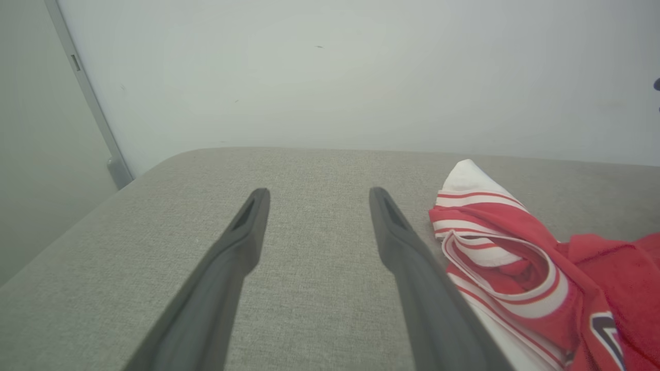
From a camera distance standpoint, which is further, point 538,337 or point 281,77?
point 281,77

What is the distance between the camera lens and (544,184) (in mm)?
344

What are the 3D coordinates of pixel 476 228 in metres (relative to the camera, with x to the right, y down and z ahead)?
(0.129, 0.043, 0.217)

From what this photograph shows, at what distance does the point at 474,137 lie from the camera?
59.1 cm

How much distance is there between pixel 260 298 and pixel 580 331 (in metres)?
0.221

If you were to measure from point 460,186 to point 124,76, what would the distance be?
30.80 inches

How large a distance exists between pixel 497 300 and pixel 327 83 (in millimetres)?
508

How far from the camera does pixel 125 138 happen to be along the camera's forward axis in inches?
28.02

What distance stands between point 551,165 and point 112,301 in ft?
1.973

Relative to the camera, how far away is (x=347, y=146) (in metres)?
0.639

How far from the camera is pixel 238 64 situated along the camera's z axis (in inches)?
22.37

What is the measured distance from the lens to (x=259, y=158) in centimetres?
44.0

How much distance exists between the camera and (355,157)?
42.8 centimetres

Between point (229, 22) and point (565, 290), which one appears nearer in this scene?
point (565, 290)

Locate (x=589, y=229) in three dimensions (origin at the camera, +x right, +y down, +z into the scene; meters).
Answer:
(0.288, 0.056, 0.265)

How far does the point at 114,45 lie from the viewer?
0.574 meters

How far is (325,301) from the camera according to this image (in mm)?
206

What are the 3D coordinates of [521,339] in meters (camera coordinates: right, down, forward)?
(0.137, 0.115, 0.172)

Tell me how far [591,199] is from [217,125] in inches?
28.93

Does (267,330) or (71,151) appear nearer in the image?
(267,330)

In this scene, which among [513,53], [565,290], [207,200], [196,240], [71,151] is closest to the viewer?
[565,290]

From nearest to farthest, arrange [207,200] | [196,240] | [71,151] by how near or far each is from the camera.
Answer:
[196,240] < [207,200] < [71,151]

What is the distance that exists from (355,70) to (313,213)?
38.1cm
